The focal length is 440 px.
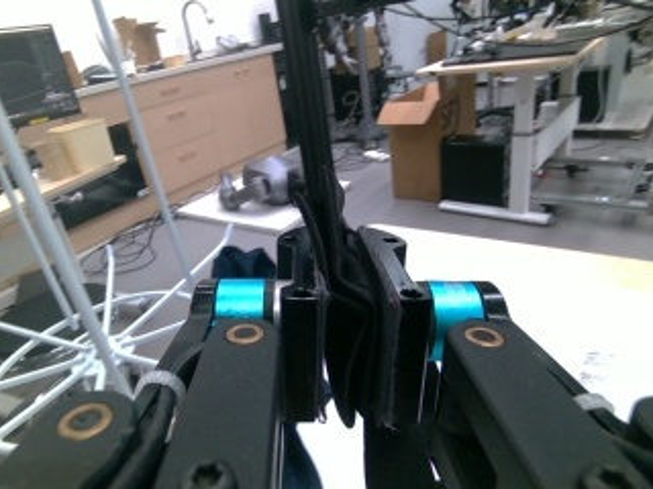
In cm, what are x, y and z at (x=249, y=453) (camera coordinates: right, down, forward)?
(-0.9, 2.4, 4.9)

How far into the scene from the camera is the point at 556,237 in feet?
6.09

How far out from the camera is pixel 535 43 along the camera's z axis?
1999mm

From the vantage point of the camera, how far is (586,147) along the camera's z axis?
2.74m

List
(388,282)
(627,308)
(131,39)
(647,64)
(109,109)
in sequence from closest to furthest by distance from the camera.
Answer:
(388,282) < (627,308) < (109,109) < (131,39) < (647,64)

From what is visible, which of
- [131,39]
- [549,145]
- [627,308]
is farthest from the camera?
[131,39]

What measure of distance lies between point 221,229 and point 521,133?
1530 millimetres

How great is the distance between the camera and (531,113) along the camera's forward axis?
6.116 ft

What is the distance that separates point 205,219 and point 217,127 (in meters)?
0.82

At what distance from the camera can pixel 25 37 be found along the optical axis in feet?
4.83

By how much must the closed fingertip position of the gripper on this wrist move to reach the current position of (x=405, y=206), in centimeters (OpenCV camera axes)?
(40.0, -20.3, 222.5)

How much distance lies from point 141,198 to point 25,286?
101.2 centimetres

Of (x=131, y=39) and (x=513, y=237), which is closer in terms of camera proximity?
(x=513, y=237)

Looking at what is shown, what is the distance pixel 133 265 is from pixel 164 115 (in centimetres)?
104.3

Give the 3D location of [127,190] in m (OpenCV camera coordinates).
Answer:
(-1.205, -0.326, 2.593)

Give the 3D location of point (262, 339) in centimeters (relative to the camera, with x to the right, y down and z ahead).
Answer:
(-1.0, 1.5, 7.0)

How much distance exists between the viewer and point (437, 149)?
2.19 m

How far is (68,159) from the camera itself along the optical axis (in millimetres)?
1351

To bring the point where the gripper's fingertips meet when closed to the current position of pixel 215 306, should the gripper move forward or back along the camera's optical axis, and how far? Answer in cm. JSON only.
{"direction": "back", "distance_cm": 2.8}

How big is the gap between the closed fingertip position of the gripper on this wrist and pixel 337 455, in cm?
30.1

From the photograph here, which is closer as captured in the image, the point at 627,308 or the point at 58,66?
the point at 627,308

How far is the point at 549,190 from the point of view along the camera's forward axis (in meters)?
2.21

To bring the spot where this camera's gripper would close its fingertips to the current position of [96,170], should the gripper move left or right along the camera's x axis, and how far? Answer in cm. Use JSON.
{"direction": "left", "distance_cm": 75.6}

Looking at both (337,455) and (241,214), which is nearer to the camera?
(337,455)

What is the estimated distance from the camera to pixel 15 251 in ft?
5.21

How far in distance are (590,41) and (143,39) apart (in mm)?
2489

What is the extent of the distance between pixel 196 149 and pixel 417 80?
6.449ft
